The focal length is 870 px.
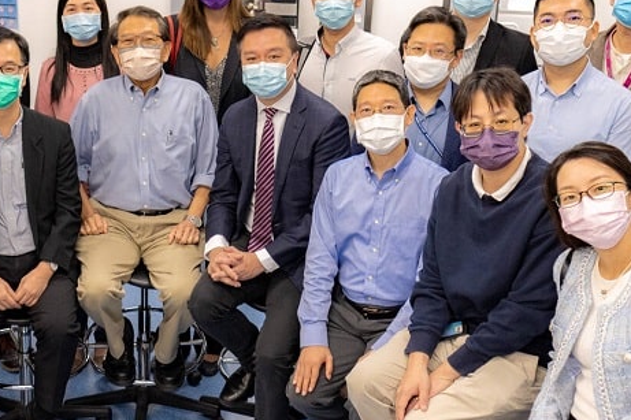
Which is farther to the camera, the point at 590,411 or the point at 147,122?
the point at 147,122

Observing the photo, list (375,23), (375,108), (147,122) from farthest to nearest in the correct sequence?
(375,23)
(147,122)
(375,108)

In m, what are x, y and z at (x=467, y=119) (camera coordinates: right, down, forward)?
(0.43, -0.26, 2.63)

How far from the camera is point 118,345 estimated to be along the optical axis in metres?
3.44

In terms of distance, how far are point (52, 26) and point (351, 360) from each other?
120 inches

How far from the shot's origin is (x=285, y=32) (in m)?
3.19

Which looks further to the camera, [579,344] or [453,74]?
[453,74]

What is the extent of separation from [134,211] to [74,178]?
1.01 ft

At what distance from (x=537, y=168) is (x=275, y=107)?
101cm

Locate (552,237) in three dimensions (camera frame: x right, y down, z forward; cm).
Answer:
(66, 8, 263)

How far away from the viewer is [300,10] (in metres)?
4.71

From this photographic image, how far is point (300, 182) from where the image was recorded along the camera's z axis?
3.25 m

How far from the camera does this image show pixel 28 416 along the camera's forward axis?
329 cm

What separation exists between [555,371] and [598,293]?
24 centimetres

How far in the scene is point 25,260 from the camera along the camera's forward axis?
3.16 m

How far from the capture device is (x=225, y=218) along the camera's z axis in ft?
11.0

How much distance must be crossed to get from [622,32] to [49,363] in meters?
2.42

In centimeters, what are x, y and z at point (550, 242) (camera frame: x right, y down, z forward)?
(66, 9, 262)

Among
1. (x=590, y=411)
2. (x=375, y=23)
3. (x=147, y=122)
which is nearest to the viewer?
(x=590, y=411)

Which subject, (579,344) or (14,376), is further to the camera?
(14,376)

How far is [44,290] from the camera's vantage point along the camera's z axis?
3.13 meters

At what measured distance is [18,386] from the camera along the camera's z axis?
328cm

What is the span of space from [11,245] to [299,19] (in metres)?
2.23
